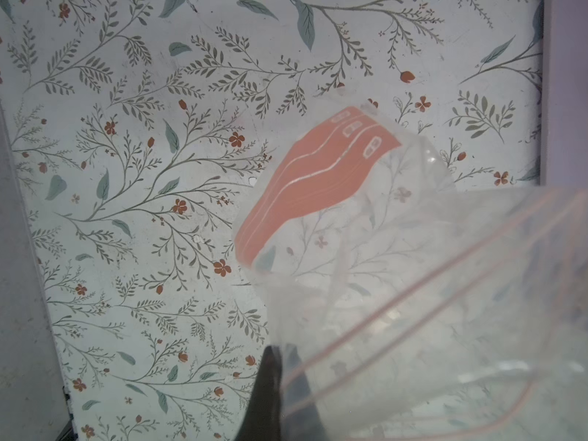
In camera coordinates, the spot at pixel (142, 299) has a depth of 28.6 cm.
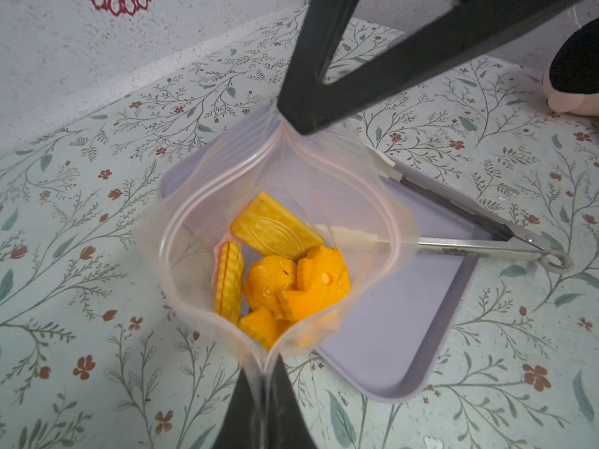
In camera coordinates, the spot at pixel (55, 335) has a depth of 18.8 cm.
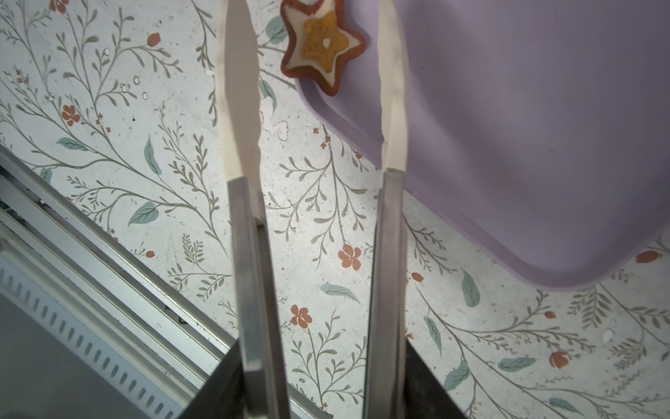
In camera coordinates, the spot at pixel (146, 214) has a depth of 20.6 cm.
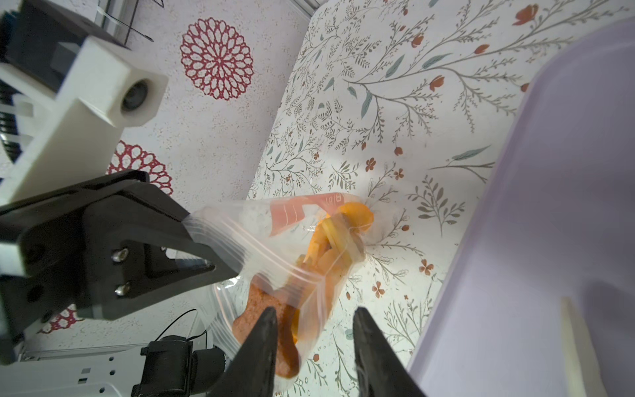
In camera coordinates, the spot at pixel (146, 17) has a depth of 47.3 cm.
